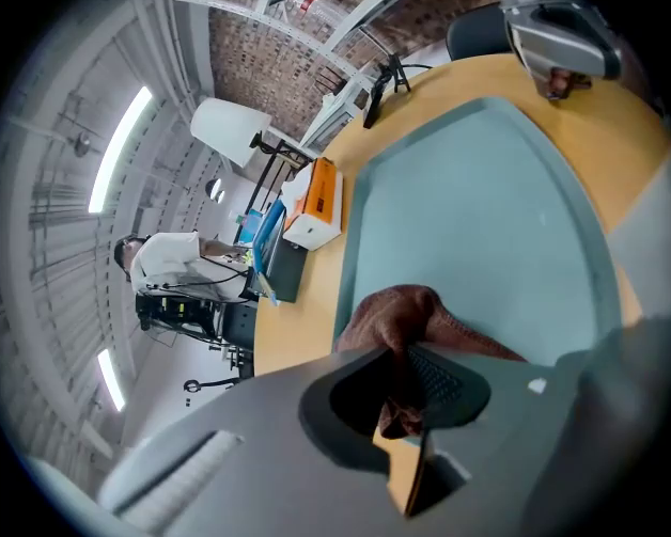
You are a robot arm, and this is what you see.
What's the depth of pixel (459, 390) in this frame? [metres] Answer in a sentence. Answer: Relative to the camera, pixel (459, 390) sits at a depth of 0.043 metres.
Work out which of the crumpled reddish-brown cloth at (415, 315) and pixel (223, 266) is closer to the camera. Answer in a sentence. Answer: Measured from the camera, the closer of the crumpled reddish-brown cloth at (415, 315) and pixel (223, 266) is the crumpled reddish-brown cloth at (415, 315).
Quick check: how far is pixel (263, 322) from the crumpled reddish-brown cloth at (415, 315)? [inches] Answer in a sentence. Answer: The distance from pixel (263, 322) to the crumpled reddish-brown cloth at (415, 315) is 19.4 inches.
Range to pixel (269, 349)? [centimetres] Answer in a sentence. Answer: The camera is separated from pixel (269, 349) by 38.6 centimetres.
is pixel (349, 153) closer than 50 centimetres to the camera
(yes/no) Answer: yes
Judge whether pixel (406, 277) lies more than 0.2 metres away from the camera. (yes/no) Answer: no
